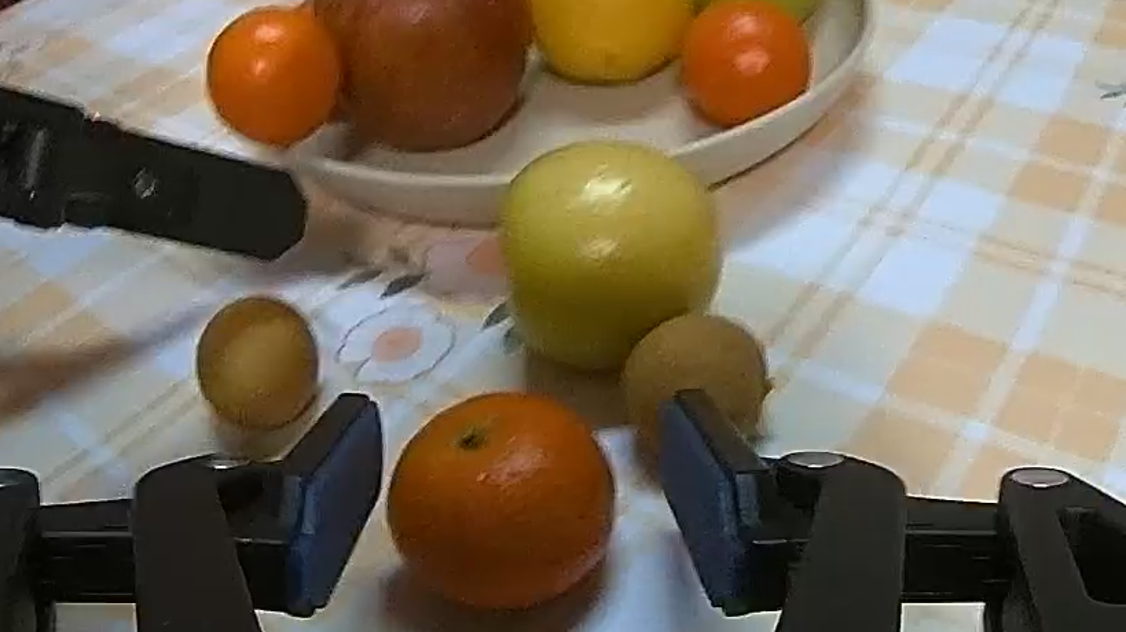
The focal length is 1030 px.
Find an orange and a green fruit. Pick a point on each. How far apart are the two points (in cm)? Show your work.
Orange: at (502, 487), depth: about 13.4 cm
Green fruit: at (609, 232), depth: about 19.5 cm
Difference across the image: about 3.7 cm
Depth difference = 19.5 - 13.4 = 6.1 cm
Total distance = sqrt(difference across the image^2 + depth difference^2) = sqrt(3.7^2 + 6.1^2) = 7.1 cm
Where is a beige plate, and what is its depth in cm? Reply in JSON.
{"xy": [465, 183], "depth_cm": 23.2}
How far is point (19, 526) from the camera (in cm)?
8.1
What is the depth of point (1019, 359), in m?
0.194
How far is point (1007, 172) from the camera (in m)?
0.253
